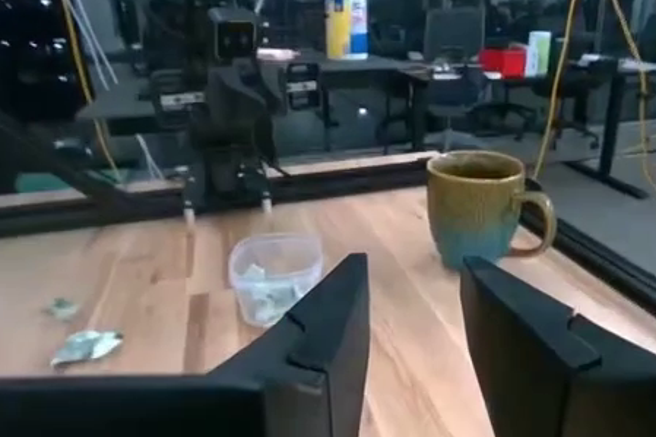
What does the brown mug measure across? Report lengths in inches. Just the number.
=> 4.5
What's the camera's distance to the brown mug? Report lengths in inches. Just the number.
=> 18.1
